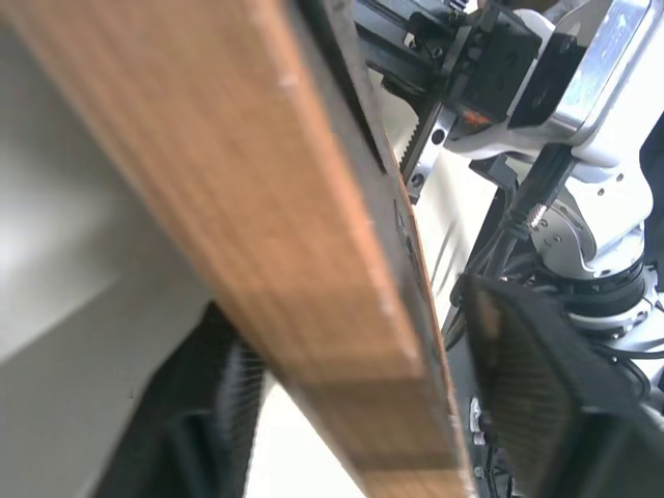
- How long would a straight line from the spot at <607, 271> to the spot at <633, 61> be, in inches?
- 6.9 in or so.
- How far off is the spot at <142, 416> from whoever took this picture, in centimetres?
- Around 6.2 cm.
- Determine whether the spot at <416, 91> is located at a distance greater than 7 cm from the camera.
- yes
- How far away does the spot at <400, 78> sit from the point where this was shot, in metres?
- Maybe 0.160 m.
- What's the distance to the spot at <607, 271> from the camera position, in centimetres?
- 24.8 cm or so.
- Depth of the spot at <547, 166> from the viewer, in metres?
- About 0.139 m from the camera.
